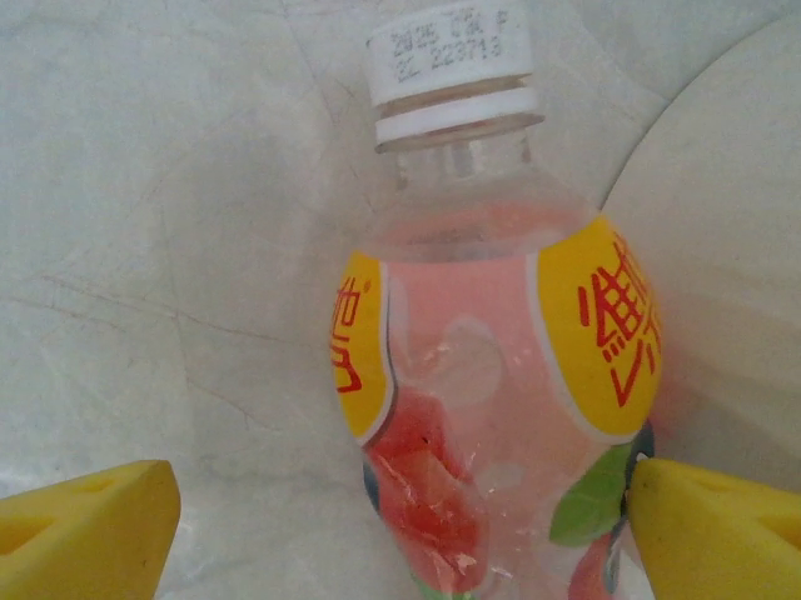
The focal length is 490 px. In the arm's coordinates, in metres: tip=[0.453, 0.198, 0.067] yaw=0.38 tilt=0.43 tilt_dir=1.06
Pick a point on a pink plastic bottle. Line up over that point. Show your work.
Pink plastic bottle: at (501, 413)
Spot straight below the gripper: (402, 486)
Offset right in the picture ~ 0.013 m
Offset up in the picture ~ 0.019 m
Picture right, in the arm's axes = (cos(yaw), sin(yaw)) = (cos(0.38), sin(0.38)) = (0.929, 0.371)
Picture up, in the arm's axes = (-sin(yaw), cos(yaw)) = (-0.371, 0.929)
Move = offset right * picture right + offset up * picture up = 0.013 * (0.929, 0.371) + 0.019 * (-0.371, 0.929) = (0.005, 0.022) m
Goal = tip + move = (0.453, 0.198) + (0.005, 0.022) = (0.458, 0.220) m
Distance to move = sqrt(0.005**2 + 0.022**2) = 0.023 m
Lined up before the move (within 0.02 m)? 0.023 >= 0.02, so no
